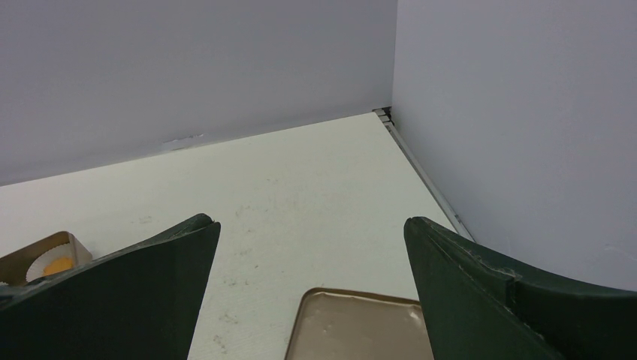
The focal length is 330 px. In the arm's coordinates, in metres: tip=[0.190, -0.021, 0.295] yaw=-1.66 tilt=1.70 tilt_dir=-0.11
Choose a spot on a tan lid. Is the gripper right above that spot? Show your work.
Tan lid: at (360, 322)
Going straight down, the gripper lands: below the picture
Offset right in the picture ≈ 0.029 m
Offset up in the picture ≈ 0.083 m
Picture right, in the arm's axes = (cos(yaw), sin(yaw)) = (cos(-1.66), sin(-1.66)) = (-0.089, -0.996)
Picture up, in the arm's axes = (-sin(yaw), cos(yaw)) = (0.996, -0.089)
Move = offset right × picture right + offset up × picture up = 0.029 × (-0.089, -0.996) + 0.083 × (0.996, -0.089) = (0.080, -0.036) m
Target = tip + move = (0.190, -0.021) + (0.080, -0.036) = (0.270, -0.057) m
Length of the move = √(0.080² + (-0.036)²) = 0.088 m
Lined up (within 0.02 m)? 0.088 ≥ 0.02, so no
